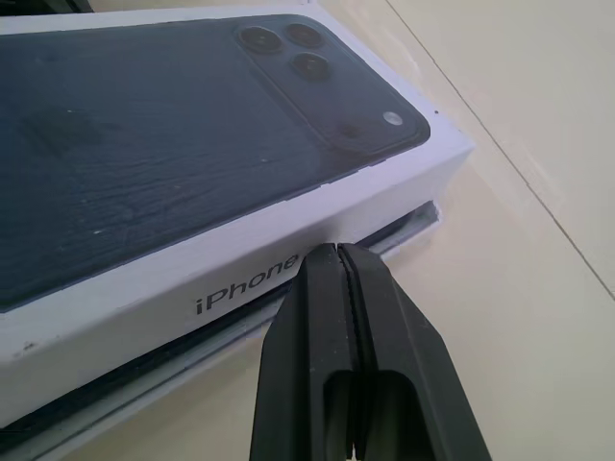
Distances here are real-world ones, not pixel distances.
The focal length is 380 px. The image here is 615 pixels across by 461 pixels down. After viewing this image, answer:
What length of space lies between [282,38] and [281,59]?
0.013 m

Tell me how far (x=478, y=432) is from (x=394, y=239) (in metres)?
0.084

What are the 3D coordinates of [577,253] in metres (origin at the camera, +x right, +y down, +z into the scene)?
(0.153, 0.013, 0.209)

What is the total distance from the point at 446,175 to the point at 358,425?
0.089 metres

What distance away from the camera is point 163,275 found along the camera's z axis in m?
0.073

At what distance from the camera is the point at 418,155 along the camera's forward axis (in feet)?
0.372

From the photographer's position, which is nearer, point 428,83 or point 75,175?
point 75,175

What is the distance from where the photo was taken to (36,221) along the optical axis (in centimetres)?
7.3

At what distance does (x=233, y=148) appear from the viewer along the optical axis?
0.315 feet

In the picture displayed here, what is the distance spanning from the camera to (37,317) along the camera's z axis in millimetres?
64

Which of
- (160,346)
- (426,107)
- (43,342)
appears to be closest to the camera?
(43,342)

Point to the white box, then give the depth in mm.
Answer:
[417,218], 142 mm

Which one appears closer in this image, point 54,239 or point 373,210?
point 54,239

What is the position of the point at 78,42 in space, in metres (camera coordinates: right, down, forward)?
(-0.062, -0.052, 0.104)

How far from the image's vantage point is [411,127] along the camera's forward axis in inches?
4.76

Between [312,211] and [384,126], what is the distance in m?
0.045

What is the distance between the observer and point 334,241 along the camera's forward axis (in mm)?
103

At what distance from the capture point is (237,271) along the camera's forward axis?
0.275 feet
